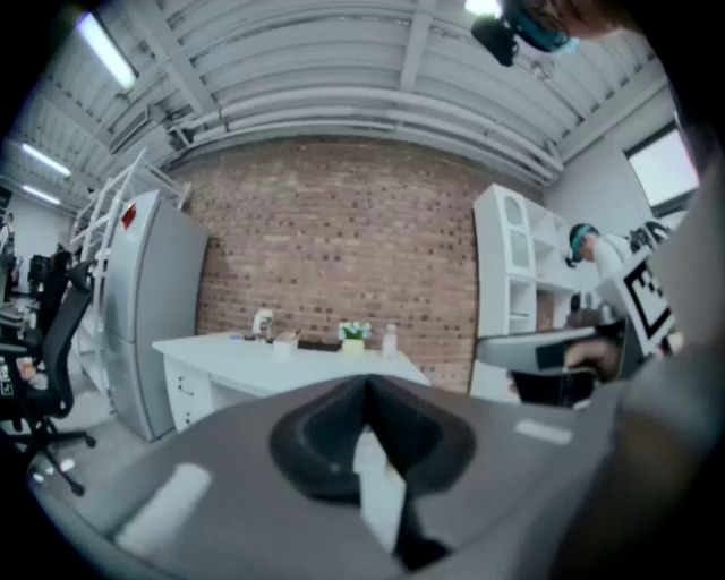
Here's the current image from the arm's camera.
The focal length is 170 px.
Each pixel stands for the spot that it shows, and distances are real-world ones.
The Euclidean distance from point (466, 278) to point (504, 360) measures 1205 millimetres.
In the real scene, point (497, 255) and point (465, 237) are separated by 325 millimetres, point to point.
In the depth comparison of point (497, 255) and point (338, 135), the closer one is point (497, 255).
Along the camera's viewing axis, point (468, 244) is 1163 millimetres out.
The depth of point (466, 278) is 1135 millimetres.
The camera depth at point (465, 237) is 1166 millimetres.
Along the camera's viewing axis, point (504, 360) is 116 millimetres out.
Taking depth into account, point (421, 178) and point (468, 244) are 644 millimetres apart.
